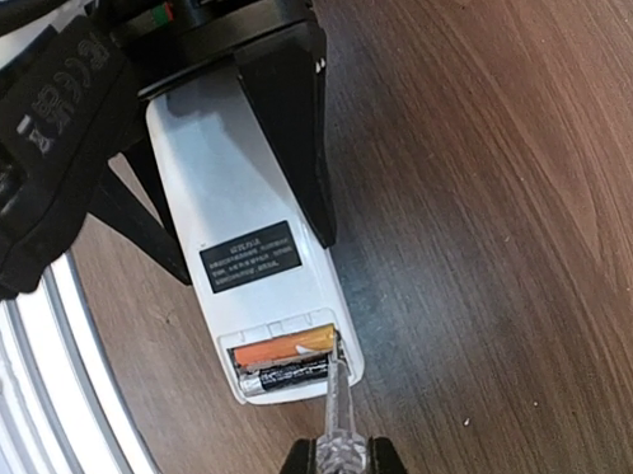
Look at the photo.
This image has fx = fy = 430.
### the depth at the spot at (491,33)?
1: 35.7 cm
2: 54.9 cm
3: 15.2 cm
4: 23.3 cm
4

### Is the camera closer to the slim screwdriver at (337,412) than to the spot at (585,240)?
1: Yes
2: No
1

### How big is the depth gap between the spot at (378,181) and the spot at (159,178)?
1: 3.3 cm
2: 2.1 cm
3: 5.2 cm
3

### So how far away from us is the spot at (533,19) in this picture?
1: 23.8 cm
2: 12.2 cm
1

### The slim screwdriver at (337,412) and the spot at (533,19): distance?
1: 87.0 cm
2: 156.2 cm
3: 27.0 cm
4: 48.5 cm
3

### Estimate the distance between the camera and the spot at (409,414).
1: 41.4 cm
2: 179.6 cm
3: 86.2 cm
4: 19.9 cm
4

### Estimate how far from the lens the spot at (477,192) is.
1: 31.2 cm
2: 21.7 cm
2

